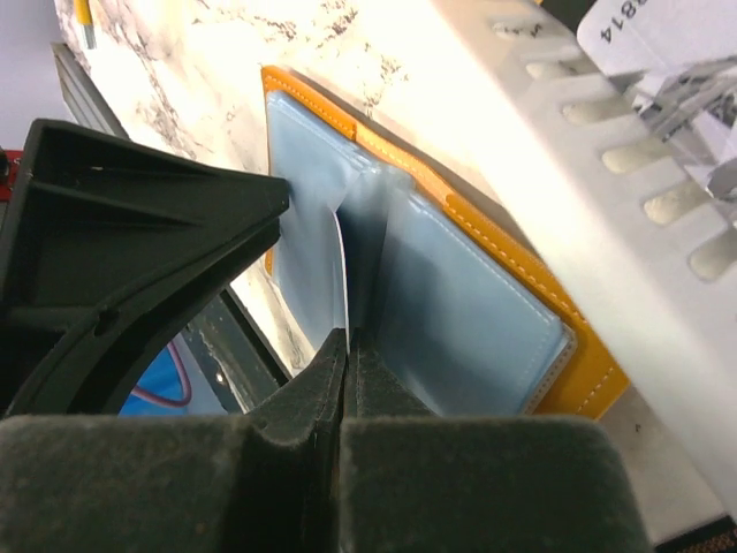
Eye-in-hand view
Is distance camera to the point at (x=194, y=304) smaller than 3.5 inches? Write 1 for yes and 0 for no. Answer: 0
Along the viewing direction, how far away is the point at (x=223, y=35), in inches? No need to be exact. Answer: About 8 inches
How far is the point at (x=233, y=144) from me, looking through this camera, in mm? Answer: About 232 millimeters
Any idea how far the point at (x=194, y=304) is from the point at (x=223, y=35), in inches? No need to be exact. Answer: About 5 inches
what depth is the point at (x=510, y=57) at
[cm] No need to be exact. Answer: About 7 centimeters
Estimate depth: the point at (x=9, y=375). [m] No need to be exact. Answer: About 0.11 meters
